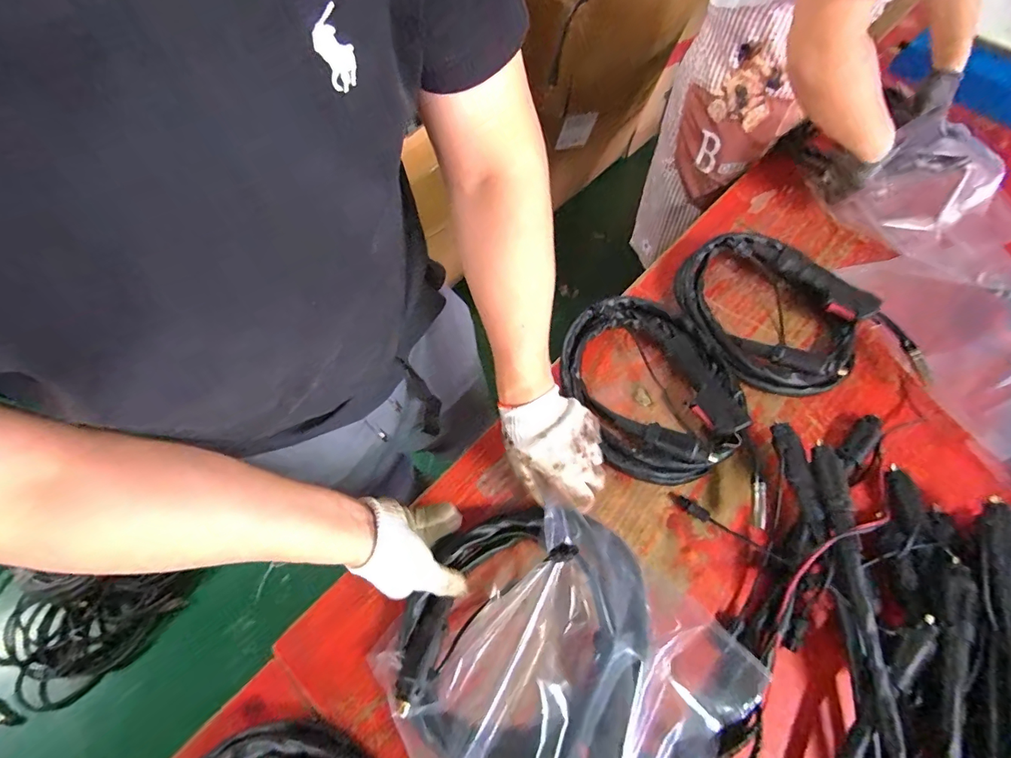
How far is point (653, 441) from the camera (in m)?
0.600
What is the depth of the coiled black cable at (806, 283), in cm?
66.3
